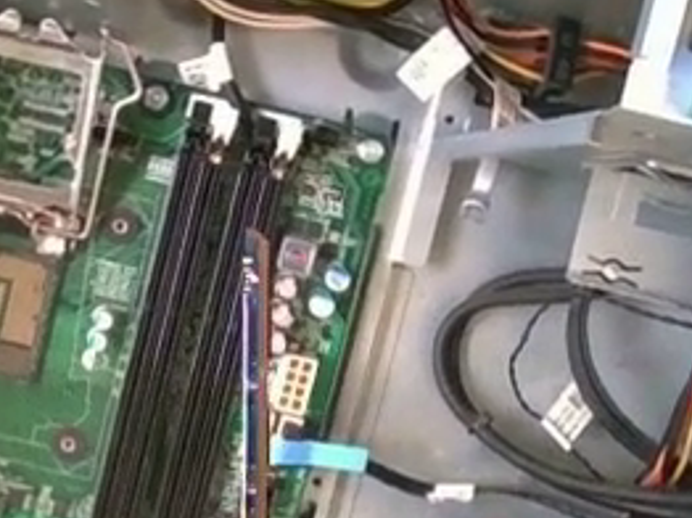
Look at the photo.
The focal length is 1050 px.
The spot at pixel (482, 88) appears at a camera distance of 34.2 centimetres.
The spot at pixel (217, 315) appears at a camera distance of 33.7 centimetres.
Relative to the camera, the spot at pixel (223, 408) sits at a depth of 34.0 centimetres.
